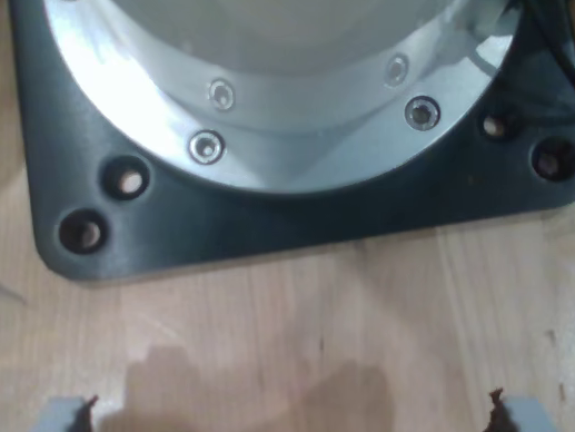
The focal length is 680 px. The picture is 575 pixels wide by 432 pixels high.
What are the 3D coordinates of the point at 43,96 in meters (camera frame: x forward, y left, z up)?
(0.178, 0.062, 0.031)

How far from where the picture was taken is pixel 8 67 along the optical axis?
18.7cm

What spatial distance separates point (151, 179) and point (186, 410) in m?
0.059

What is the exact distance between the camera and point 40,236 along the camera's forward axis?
17.4cm

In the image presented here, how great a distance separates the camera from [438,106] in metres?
0.167

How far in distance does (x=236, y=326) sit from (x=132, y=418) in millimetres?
34

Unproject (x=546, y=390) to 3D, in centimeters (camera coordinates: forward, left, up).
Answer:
(17.3, -6.7, -4.5)

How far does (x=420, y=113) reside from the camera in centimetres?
16.7

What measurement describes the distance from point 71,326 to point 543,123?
0.437 feet

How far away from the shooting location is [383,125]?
0.166 metres

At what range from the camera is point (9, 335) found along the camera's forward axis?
0.176m

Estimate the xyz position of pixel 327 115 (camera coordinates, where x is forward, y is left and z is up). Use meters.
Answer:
(0.161, -0.010, 0.024)

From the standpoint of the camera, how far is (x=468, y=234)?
0.179 m

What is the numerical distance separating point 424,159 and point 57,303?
0.333 ft

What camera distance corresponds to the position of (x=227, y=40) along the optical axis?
0.129 m

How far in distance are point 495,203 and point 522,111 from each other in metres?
0.026

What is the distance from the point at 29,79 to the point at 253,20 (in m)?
0.084

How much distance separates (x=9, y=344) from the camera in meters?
0.176
